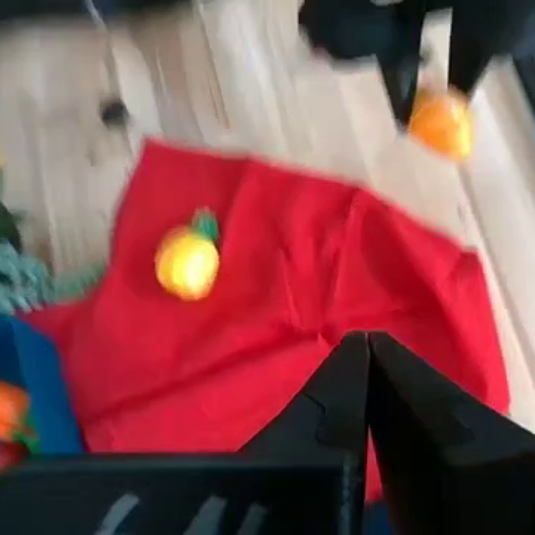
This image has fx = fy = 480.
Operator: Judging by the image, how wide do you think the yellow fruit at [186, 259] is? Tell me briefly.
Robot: About 5.2 cm.
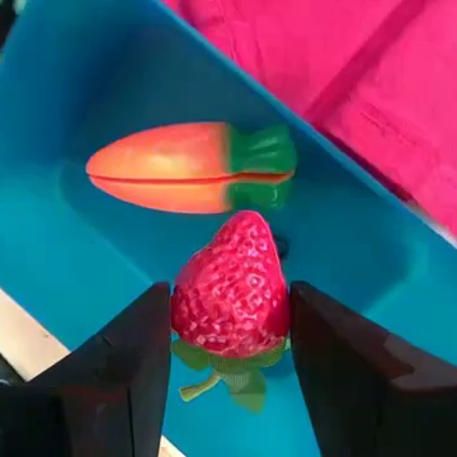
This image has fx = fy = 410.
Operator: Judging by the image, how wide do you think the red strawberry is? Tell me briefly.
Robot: About 2.6 cm.
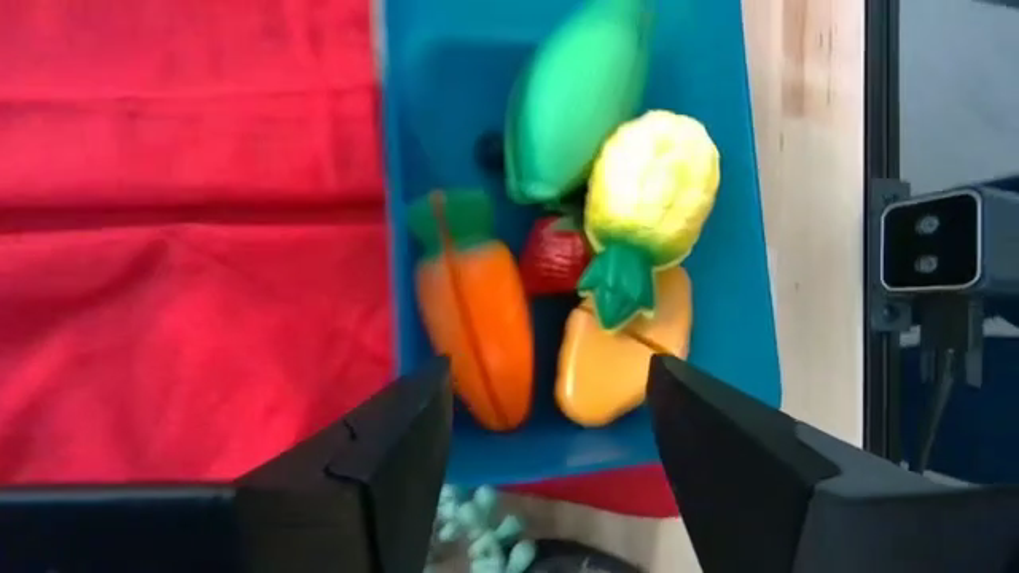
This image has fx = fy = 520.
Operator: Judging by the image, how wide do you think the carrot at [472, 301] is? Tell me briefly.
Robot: About 3.8 cm.
